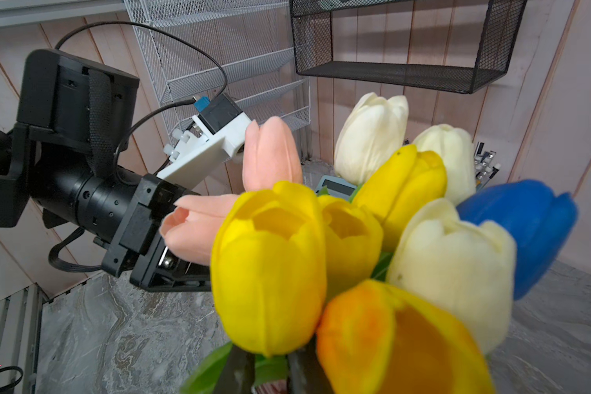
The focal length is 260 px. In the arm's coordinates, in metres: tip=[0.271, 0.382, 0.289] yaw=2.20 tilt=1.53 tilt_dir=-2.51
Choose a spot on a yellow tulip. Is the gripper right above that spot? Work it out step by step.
Yellow tulip: at (410, 180)
Going straight down, the gripper lands: below the picture
Offset right in the picture ≈ 0.057 m
Offset up in the picture ≈ 0.028 m
Picture right, in the arm's axes = (cos(yaw), sin(yaw)) = (cos(2.20), sin(2.20)) = (-0.589, 0.808)
Picture up, in the arm's axes = (-sin(yaw), cos(yaw)) = (-0.808, -0.589)
Move = offset right · picture right + offset up · picture up = 0.057 · (-0.589, 0.808) + 0.028 · (-0.808, -0.589) = (-0.056, 0.030) m
New position = tip + move = (0.271, 0.382) + (-0.056, 0.030) = (0.215, 0.412) m
Distance to move = √((-0.056)² + 0.030²) = 0.064 m
Lined up (within 0.02 m)? 0.064 ≥ 0.02, so no
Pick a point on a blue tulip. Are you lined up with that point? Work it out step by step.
Blue tulip: at (522, 205)
Going straight down, the gripper lands: below the picture
Offset right in the picture ≈ 0.089 m
Offset up in the picture ≈ 0.015 m
Picture right, in the arm's axes = (cos(yaw), sin(yaw)) = (cos(2.20), sin(2.20)) = (-0.589, 0.808)
Picture up, in the arm's axes = (-sin(yaw), cos(yaw)) = (-0.808, -0.589)
Move = offset right · picture right + offset up · picture up = 0.089 · (-0.589, 0.808) + 0.015 · (-0.808, -0.589) = (-0.065, 0.063) m
New position = tip + move = (0.271, 0.382) + (-0.065, 0.063) = (0.206, 0.445) m
Distance to move = √((-0.065)² + 0.063²) = 0.091 m
Lined up (within 0.02 m)? 0.091 ≥ 0.02, so no
